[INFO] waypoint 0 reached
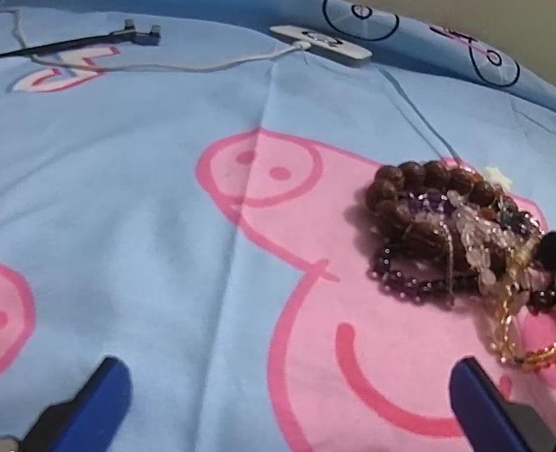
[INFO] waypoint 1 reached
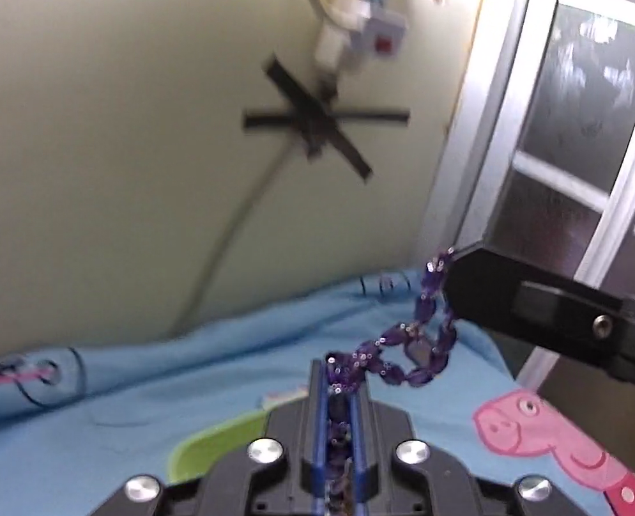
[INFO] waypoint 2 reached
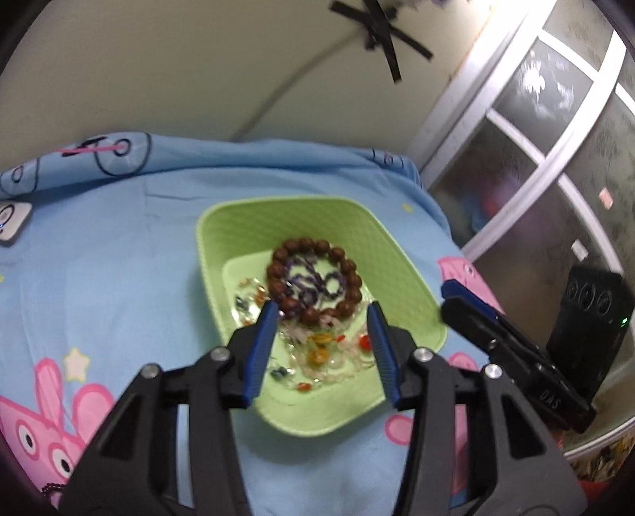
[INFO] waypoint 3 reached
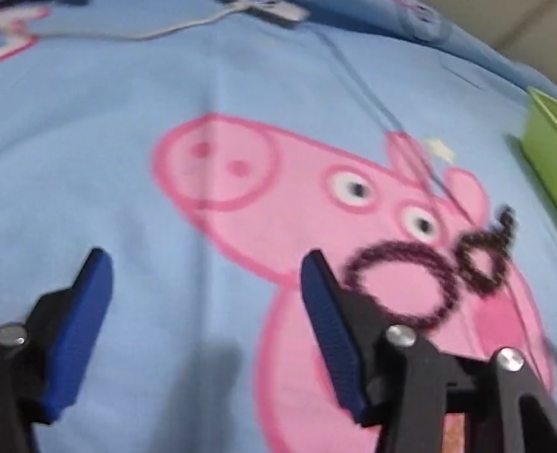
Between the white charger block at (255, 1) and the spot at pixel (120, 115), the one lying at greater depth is the white charger block at (255, 1).
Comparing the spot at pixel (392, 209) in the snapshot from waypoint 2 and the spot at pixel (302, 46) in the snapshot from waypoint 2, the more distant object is the spot at pixel (392, 209) in the snapshot from waypoint 2.
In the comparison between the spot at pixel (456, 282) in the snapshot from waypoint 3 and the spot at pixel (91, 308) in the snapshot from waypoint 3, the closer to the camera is the spot at pixel (91, 308) in the snapshot from waypoint 3.
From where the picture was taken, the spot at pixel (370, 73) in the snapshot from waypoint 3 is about 0.314 m away.
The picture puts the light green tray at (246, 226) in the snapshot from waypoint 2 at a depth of 0.201 m.
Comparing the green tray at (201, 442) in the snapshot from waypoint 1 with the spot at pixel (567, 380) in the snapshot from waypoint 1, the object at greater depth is the spot at pixel (567, 380) in the snapshot from waypoint 1.
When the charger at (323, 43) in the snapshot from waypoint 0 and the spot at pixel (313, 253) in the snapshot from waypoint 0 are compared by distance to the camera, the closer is the spot at pixel (313, 253) in the snapshot from waypoint 0.
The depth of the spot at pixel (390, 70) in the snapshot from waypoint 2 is 0.306 m.
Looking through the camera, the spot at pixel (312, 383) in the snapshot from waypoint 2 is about 0.165 m away.
